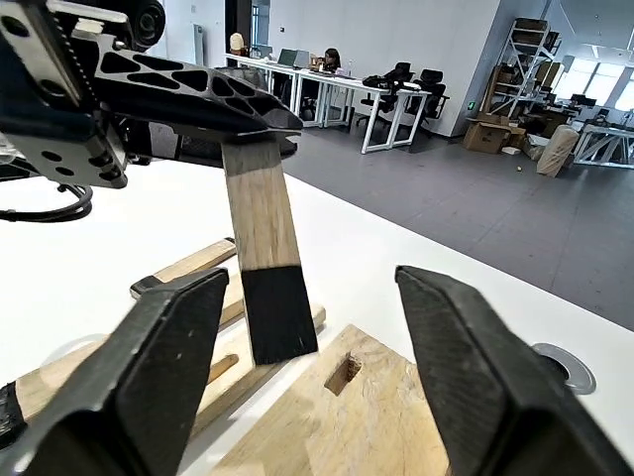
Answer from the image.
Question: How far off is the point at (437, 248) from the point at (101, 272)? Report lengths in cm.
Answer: 43.7 cm

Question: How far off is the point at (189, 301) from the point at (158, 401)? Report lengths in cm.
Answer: 2.3 cm

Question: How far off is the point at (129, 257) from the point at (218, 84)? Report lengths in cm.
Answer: 29.0 cm

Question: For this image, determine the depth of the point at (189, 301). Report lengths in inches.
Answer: 3.0 in

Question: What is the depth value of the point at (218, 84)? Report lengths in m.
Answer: 0.131 m

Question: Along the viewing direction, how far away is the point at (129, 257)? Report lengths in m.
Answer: 0.351 m

